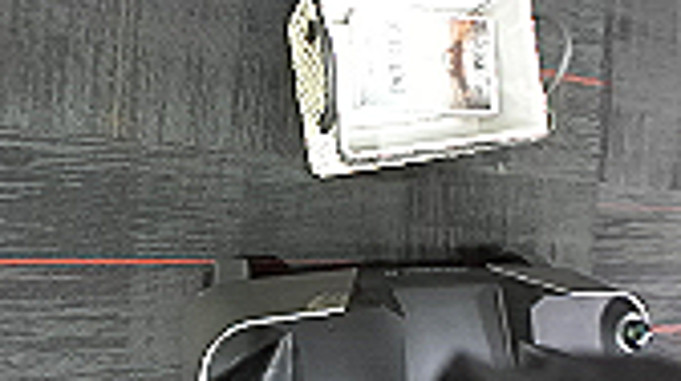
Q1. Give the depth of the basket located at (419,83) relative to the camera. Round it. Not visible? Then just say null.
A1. Maybe 0.62 metres.

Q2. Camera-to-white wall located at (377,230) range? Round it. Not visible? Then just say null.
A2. null

